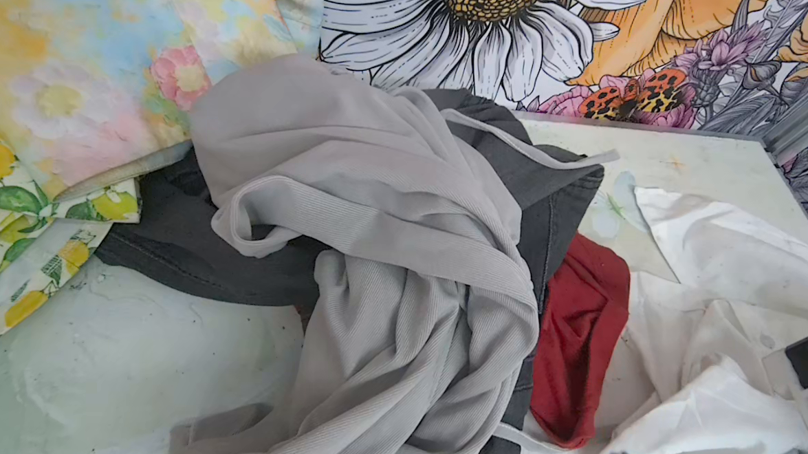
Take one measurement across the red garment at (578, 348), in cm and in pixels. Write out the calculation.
True span ~ 16.8 cm
Edge pixels: (560, 445), (598, 245)
Span in the image = sqrt((598 - 560)**2 + (445 - 245)**2) = 204 px
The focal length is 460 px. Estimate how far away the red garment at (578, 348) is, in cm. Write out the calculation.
Distance = focal length * true span / span in the image = 460 * 16.8 / 204 = 37.9 cm
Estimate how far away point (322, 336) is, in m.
0.252
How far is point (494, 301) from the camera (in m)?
0.245
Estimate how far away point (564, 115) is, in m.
0.613
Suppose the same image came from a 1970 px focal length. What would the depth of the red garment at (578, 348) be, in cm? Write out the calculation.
Distance = focal length * true span / span in the image = 1970 * 16.8 / 204 = 162.2 cm
